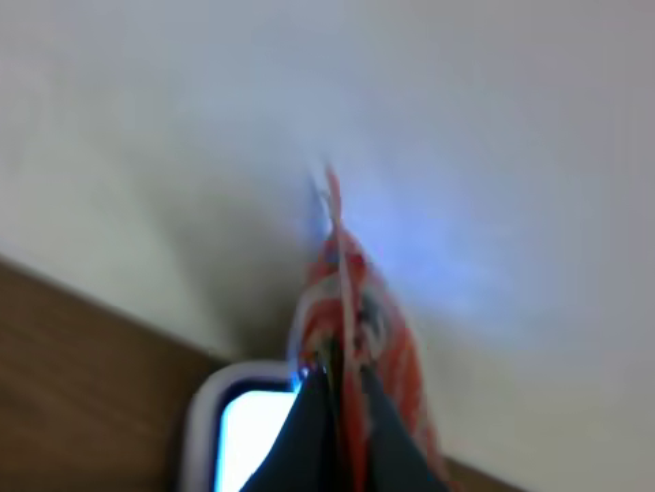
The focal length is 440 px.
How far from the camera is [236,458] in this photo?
17.5cm

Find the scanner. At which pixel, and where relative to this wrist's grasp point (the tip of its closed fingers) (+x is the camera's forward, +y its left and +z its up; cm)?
[238,424], offset (8.6, 3.8, -3.8)

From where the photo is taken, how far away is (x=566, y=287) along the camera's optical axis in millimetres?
196

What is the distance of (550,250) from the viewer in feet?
0.610

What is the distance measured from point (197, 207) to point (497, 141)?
0.135m

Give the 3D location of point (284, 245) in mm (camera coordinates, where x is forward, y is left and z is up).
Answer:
(215, 21, 0)

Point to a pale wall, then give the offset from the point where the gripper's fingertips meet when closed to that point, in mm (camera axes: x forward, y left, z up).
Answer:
[558, 163], offset (66, -84, 65)

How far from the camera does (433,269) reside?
0.206m

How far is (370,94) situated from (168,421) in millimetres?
206

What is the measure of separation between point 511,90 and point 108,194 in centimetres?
18.4

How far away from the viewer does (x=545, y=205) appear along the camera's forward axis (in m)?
0.173

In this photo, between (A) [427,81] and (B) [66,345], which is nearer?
(A) [427,81]

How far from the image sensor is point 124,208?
0.722 ft

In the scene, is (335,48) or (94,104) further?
(94,104)

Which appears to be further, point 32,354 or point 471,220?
point 32,354

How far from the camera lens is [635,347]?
21.2 centimetres

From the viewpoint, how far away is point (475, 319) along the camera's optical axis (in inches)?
8.69

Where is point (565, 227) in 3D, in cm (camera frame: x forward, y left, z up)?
(17.7, -9.7, 0.7)

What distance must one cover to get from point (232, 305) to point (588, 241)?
181mm
